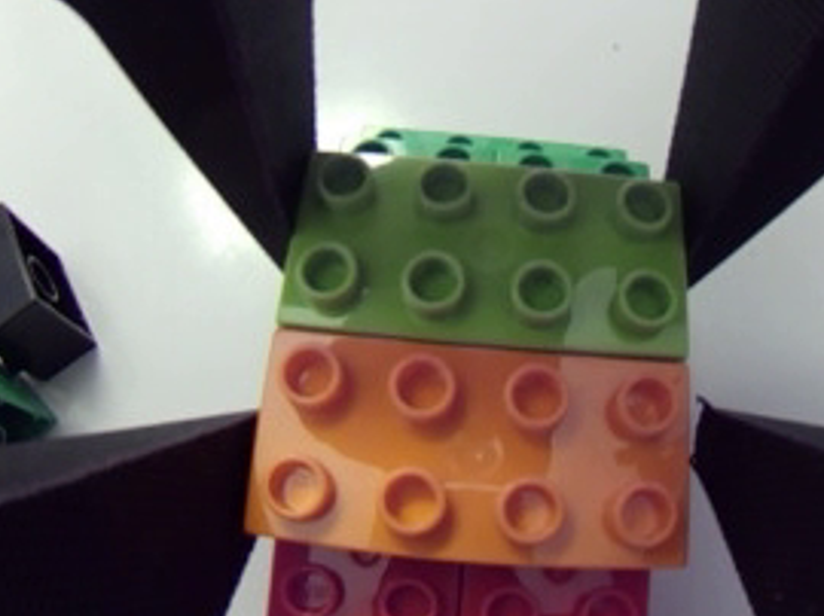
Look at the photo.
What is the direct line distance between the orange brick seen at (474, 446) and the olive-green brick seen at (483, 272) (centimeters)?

~2.6 centimeters

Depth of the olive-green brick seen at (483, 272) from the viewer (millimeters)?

Maybe 104 millimeters.

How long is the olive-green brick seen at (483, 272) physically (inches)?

About 2.4 inches, I think.

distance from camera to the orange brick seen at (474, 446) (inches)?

About 3.7 inches.

